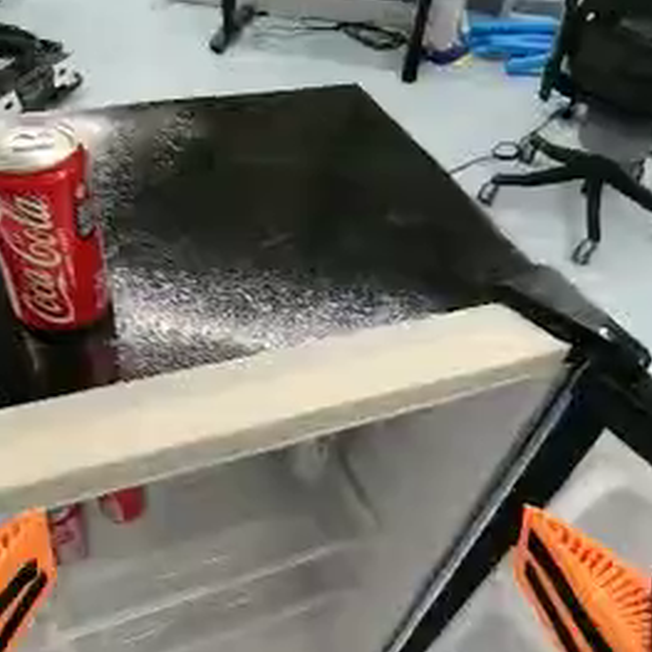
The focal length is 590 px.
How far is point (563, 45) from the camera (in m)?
1.714
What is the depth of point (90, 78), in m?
2.376
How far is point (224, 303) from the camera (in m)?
0.379
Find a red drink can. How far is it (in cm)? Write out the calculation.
Location: (38, 231)
Edges: (20, 119), (52, 332)
Size in pixels = sqrt((52 - 20)^2 + (332 - 119)^2) = 215 px
Actual size: about 11.4 cm
Distance from the camera = focal length * actual size / size in pixels = 590 * 11.4 / 215 = 31.3 cm
